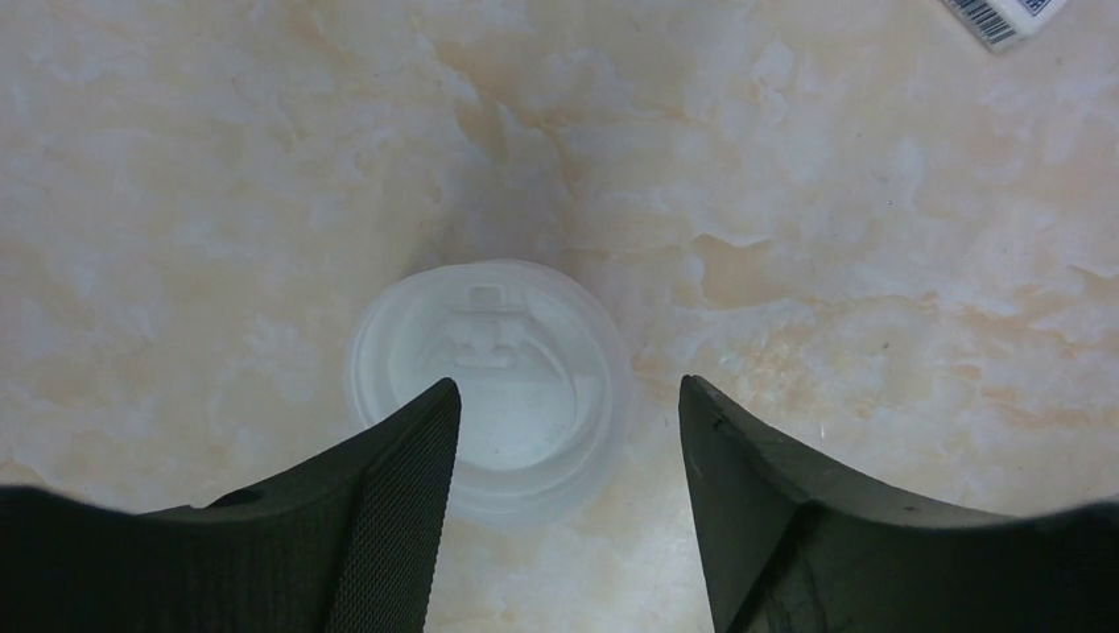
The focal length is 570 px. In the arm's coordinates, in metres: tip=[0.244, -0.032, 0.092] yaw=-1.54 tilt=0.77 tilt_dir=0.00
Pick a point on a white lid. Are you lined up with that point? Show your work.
White lid: pixel (491, 323)
Where the gripper would land if it went straight down: (565, 367)
Gap right in the image ≈ -0.023 m
Gap up in the image ≈ 0.014 m
Image right, in the arm's axes = (cos(yaw), sin(yaw)) = (cos(-1.54), sin(-1.54)) = (0.031, -1.000)
Image up, in the arm's axes = (-sin(yaw), cos(yaw)) = (1.000, 0.031)
Move = gap right × image right + gap up × image up = -0.023 × (0.031, -1.000) + 0.014 × (1.000, 0.031) = (0.013, 0.023) m
Target = tip + move = (0.244, -0.032) + (0.013, 0.023) = (0.257, -0.009) m
Length of the move = √(0.013² + 0.023²) = 0.026 m
Lined up (within 0.02 m)? 0.026 ≥ 0.02, so no
